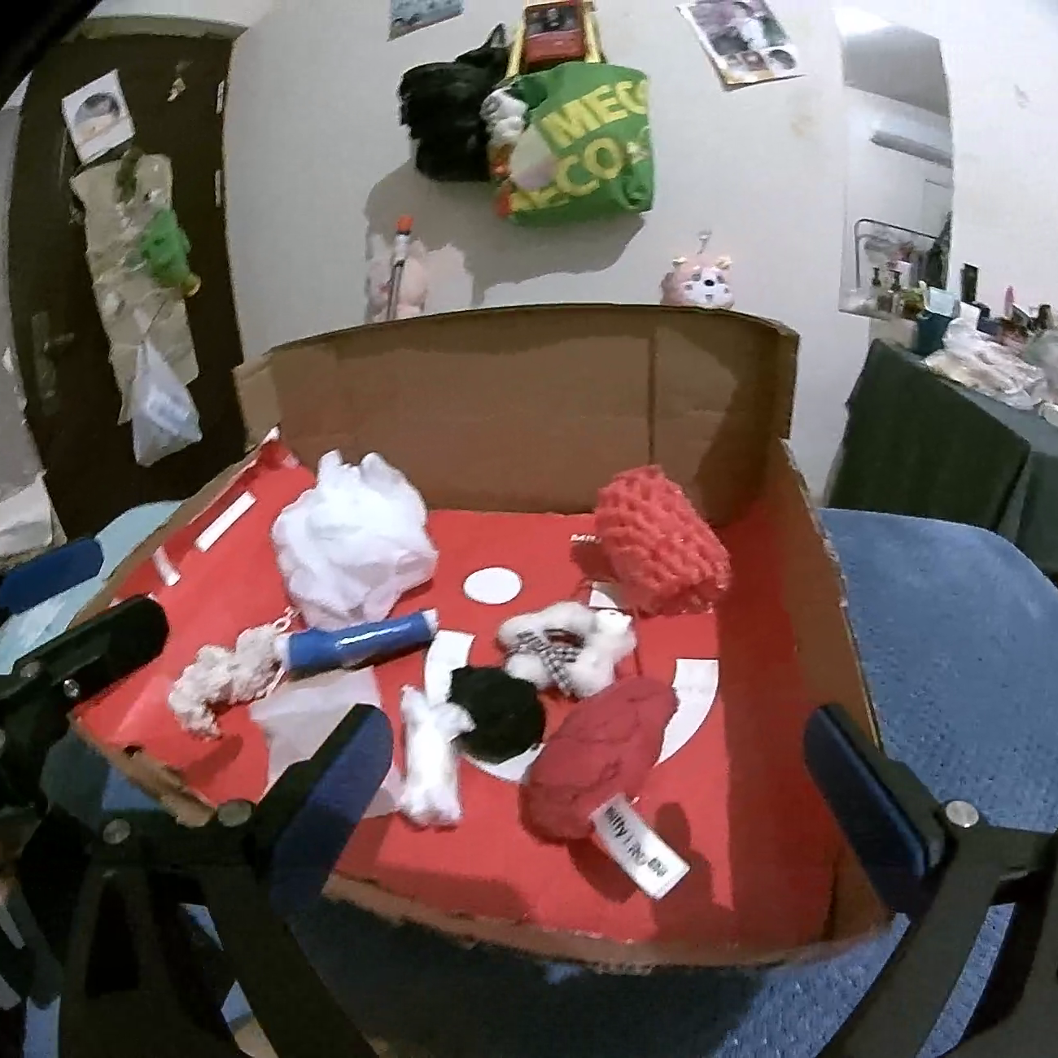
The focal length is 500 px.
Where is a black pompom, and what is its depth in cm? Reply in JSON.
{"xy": [498, 709], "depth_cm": 17.0}
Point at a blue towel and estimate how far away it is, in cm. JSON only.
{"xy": [1003, 692], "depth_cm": 19.2}
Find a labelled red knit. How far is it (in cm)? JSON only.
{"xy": [604, 754], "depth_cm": 15.2}
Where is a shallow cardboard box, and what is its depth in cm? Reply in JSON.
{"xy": [531, 391], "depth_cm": 28.4}
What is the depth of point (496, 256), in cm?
100.7
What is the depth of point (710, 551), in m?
0.23
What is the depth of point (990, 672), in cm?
20.4
